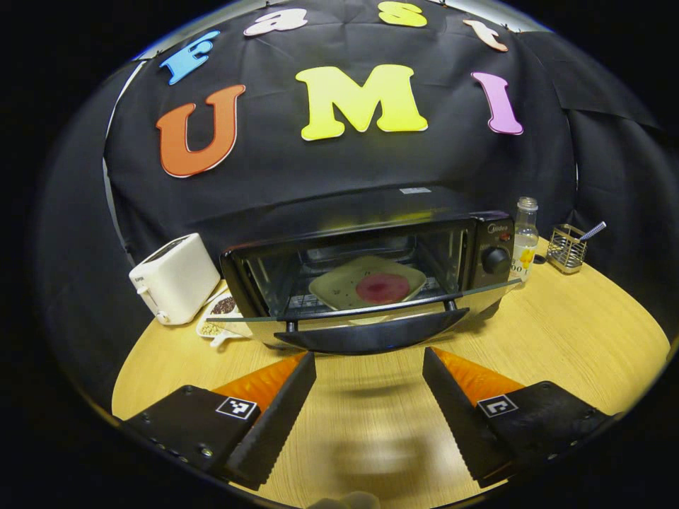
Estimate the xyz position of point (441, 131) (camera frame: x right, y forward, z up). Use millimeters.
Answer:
(262, 481, 386)

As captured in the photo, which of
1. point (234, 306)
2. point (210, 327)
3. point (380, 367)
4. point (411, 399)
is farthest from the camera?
point (234, 306)

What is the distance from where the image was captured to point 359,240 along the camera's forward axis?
0.211 m

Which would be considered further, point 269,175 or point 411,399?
point 269,175

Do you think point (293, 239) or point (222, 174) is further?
point (222, 174)

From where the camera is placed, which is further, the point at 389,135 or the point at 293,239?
the point at 389,135

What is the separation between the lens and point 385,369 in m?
0.249

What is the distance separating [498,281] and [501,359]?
4.78 inches

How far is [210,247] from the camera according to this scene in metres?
0.574

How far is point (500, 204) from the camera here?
558mm

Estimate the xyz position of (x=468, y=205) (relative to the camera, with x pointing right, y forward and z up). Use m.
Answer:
(0.366, 0.559, 0.165)

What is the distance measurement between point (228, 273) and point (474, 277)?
0.275 meters

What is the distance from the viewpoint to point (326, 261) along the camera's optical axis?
42.9cm

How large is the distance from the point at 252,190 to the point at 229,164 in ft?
0.372

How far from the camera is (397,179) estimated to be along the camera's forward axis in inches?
21.10

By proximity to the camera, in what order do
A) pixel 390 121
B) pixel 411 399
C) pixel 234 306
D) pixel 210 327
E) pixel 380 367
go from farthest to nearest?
pixel 390 121
pixel 234 306
pixel 210 327
pixel 380 367
pixel 411 399

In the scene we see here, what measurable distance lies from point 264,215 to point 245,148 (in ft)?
0.709

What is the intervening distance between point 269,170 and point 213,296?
0.374 m

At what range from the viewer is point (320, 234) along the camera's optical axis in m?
0.216

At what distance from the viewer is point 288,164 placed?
1.710 feet

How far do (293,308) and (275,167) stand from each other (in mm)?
404

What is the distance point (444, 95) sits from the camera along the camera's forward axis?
438 mm

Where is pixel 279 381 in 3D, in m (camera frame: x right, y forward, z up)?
(-0.036, 0.102, -0.077)
